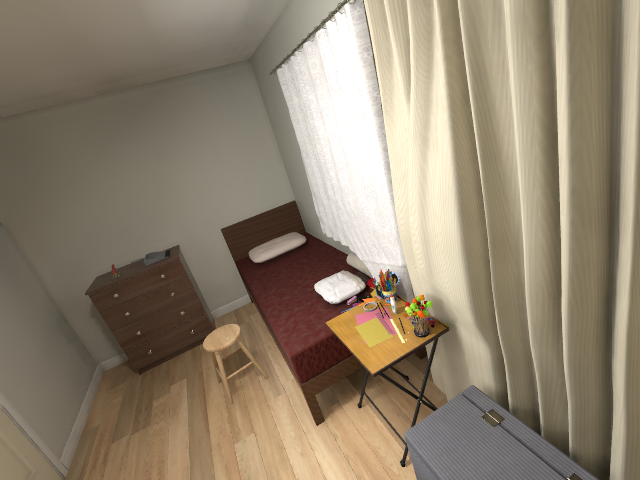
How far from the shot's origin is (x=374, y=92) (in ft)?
4.628

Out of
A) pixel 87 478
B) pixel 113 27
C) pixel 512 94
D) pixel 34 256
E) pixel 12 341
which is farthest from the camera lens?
pixel 34 256

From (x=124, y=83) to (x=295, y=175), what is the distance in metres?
1.680

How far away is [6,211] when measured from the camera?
2.728 meters

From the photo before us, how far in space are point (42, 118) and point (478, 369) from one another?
367.5 cm

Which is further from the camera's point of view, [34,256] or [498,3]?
[34,256]

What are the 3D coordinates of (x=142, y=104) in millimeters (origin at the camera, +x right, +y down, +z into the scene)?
(-1637, -1249, 2946)

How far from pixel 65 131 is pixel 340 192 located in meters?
2.516

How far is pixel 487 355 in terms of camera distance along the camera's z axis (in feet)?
4.498

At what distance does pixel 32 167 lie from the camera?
273.3cm

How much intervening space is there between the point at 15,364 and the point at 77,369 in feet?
2.490

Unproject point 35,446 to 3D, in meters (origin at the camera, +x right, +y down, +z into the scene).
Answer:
(-1.845, 1.339, 2.072)

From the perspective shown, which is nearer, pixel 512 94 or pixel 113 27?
pixel 512 94

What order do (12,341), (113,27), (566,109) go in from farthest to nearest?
(12,341)
(113,27)
(566,109)

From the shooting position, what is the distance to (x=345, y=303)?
6.989 feet

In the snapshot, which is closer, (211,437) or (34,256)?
(211,437)

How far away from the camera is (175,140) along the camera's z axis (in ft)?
10.220

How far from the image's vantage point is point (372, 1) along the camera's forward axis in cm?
124.8

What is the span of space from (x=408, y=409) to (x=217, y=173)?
273.6cm

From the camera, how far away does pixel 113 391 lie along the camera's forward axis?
2937 millimetres

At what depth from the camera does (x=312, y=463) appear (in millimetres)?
1784

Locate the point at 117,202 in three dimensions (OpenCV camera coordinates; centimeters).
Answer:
(-192.3, -35.6, 303.5)

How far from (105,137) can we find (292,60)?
2012 millimetres
